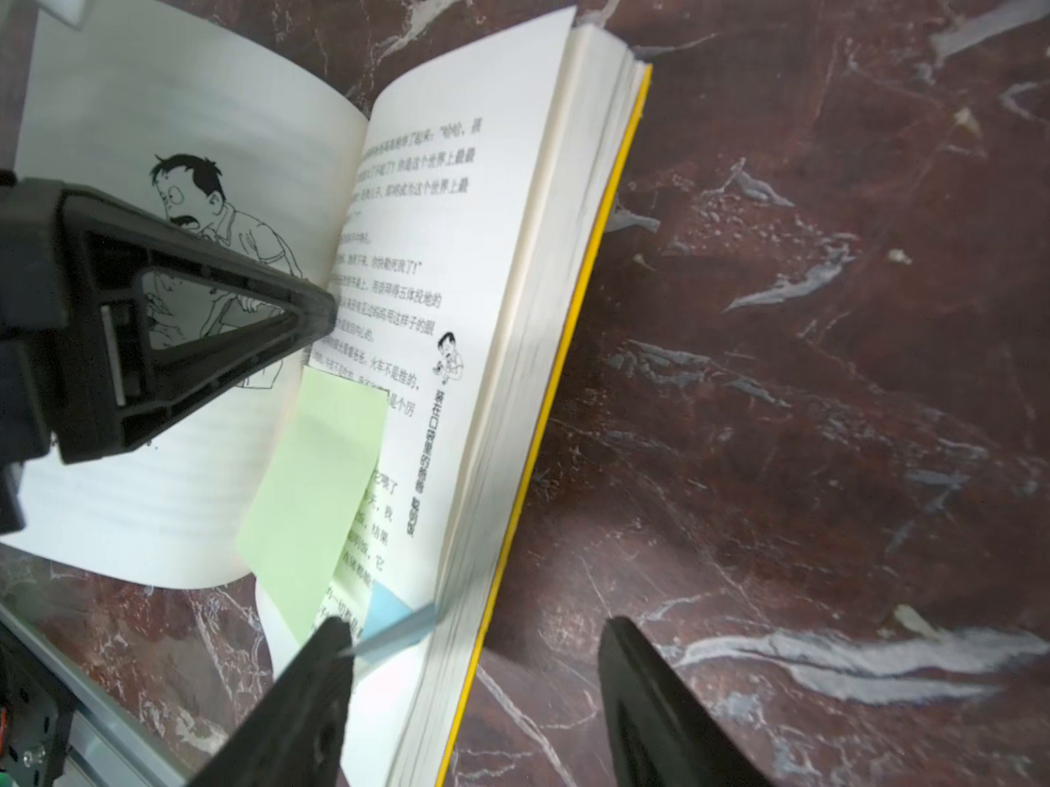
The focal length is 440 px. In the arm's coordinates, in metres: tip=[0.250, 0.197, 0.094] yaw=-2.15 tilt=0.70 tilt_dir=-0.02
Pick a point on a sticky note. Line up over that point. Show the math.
Sticky note: pixel (298, 523)
Spot straight below the gripper: (565, 551)
Offset right in the image ≈ -0.093 m
Offset up in the image ≈ 0.010 m
Image right, in the arm's axes = (cos(yaw), sin(yaw)) = (cos(-2.15), sin(-2.15)) = (-0.547, -0.837)
Image up, in the arm's axes = (-sin(yaw), cos(yaw)) = (0.837, -0.547)
Move = offset right · image right + offset up · image up = -0.093 · (-0.547, -0.837) + 0.010 · (0.837, -0.547) = (0.059, 0.072) m
Target = tip + move = (0.250, 0.197) + (0.059, 0.072) = (0.309, 0.269) m
Length of the move = √(0.059² + 0.072²) = 0.093 m
Lined up already (within 0.02 m)? 0.093 ≥ 0.02, so no
